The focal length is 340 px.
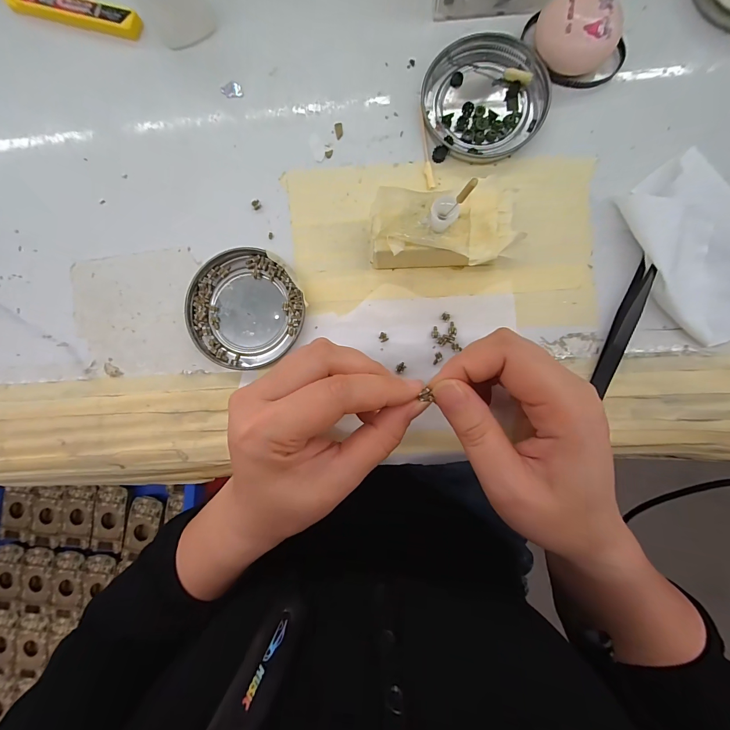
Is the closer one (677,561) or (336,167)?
(336,167)

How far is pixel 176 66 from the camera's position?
9.54 inches

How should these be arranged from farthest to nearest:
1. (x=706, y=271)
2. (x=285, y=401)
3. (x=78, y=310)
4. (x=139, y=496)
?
(x=139, y=496) → (x=78, y=310) → (x=706, y=271) → (x=285, y=401)

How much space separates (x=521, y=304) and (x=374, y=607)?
204mm

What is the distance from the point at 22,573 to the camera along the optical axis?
0.53 meters

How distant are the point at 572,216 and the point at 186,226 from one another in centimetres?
26.1

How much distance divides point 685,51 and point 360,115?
8.26 inches

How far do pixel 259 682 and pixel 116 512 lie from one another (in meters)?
0.52

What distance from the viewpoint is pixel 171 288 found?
0.24m

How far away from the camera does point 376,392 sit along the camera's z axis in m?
0.15

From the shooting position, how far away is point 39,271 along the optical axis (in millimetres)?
247

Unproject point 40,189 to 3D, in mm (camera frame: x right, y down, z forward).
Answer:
(-233, -126, 243)

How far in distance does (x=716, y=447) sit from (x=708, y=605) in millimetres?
1368

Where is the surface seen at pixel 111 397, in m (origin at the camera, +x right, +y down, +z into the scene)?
(-0.177, 0.023, 0.236)

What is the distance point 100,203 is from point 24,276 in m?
0.08

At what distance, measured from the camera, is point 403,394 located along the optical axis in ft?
0.52

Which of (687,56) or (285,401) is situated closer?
(285,401)

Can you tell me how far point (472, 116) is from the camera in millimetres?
223

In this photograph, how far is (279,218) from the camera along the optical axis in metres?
0.23

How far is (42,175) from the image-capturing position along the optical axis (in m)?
0.24

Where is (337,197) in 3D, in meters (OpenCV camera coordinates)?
(-0.019, -0.115, 0.232)

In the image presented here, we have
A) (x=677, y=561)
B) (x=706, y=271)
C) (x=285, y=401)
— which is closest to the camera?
(x=285, y=401)

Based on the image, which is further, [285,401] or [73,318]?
[73,318]
